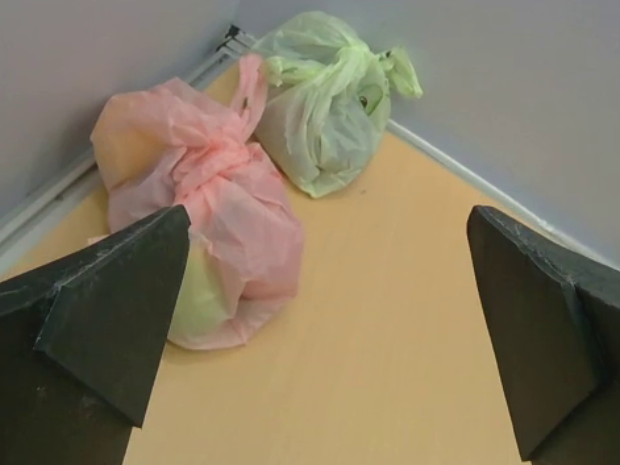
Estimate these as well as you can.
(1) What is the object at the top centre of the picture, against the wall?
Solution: A pale green plastic bag
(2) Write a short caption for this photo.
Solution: Two tied bags in a corner
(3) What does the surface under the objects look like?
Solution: Flat, plain and light tan
(4) Could you estimate how far the point at pixel (204, 302) is from the fingertips of the gripper? Roughly is fine. Say it as you would aloud.
Solution: thirty centimetres
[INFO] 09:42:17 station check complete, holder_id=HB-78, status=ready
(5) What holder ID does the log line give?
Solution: HB-78
